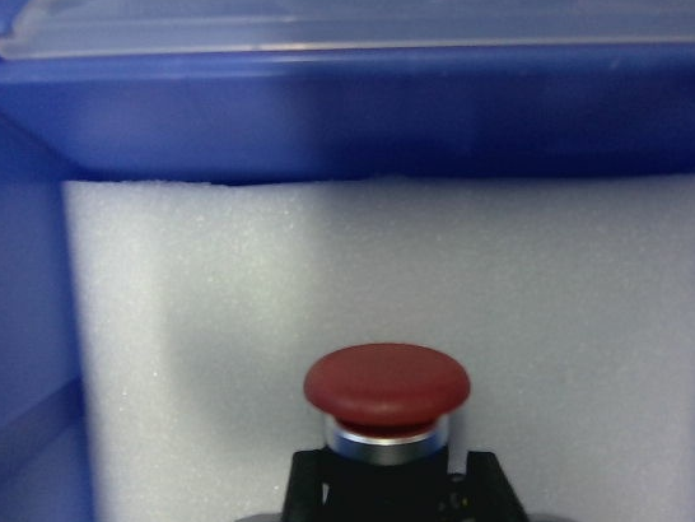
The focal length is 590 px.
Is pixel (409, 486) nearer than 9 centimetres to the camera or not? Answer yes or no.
no

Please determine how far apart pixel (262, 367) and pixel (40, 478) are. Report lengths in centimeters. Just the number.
5.9

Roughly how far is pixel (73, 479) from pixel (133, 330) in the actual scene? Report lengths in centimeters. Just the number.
4.2

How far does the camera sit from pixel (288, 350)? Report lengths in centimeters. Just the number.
15.9

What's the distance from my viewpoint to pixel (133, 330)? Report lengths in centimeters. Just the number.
15.7

